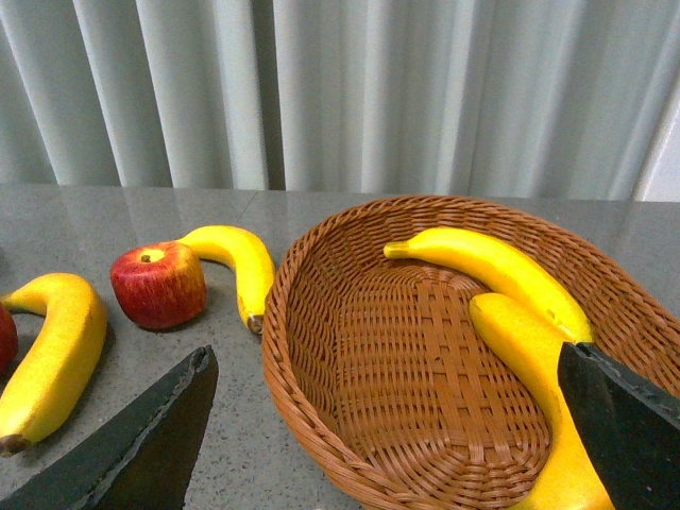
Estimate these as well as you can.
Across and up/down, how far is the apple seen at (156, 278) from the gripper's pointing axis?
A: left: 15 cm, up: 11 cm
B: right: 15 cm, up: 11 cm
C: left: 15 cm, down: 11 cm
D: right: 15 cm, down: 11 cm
C
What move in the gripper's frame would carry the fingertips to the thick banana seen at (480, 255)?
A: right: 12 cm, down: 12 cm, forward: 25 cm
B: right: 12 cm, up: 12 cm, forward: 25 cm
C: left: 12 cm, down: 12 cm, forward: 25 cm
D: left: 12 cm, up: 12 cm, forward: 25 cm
A
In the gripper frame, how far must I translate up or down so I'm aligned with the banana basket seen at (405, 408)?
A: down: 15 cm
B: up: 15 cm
A
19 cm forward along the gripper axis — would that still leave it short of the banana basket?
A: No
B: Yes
A
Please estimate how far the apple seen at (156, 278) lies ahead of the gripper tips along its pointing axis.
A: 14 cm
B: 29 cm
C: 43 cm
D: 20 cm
D
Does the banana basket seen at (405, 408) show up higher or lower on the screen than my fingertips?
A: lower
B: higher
A
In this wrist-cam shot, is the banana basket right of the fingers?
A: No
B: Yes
B
